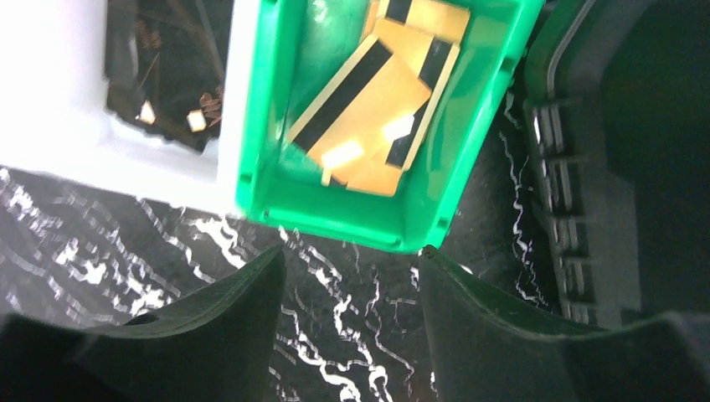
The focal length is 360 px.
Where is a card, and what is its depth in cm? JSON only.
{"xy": [376, 94], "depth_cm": 23.1}
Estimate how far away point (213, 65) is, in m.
0.223
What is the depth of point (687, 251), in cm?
13.2
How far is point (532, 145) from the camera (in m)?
0.161
